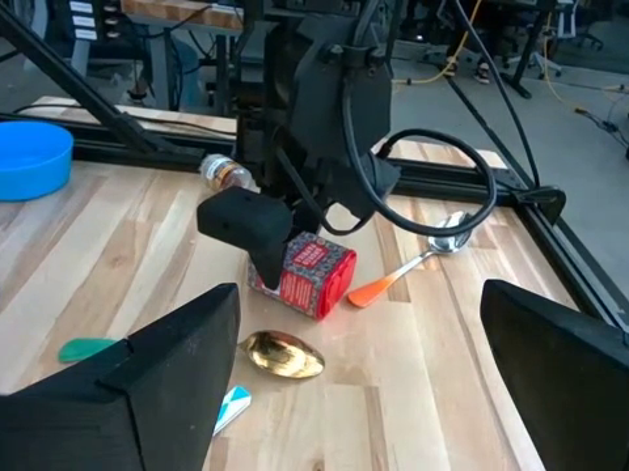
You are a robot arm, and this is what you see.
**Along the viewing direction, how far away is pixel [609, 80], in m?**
4.736 meters

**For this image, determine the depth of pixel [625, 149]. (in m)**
3.380 meters

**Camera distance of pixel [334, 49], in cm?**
22.7 centimeters

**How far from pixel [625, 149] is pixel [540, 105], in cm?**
95.1 centimeters

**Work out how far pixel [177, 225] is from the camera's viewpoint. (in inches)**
18.6 inches

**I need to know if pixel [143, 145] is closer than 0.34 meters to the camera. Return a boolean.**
False

